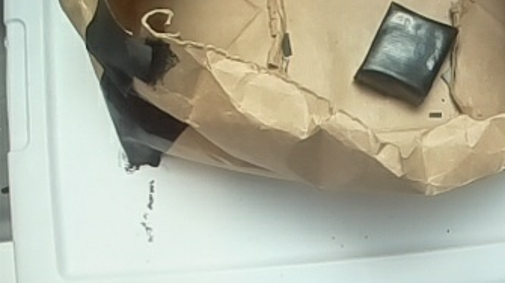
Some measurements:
Q1. I'd like to know the width of the black box at (406, 50). (Unit: mm) A rough figure will do. Answer in JSON.
A1. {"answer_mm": 41}

Q2. Hey, which is nearer the camera, the black box at (406, 50) or the paper basket at (297, 130)? Answer in JSON.
A2. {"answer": "paper basket"}

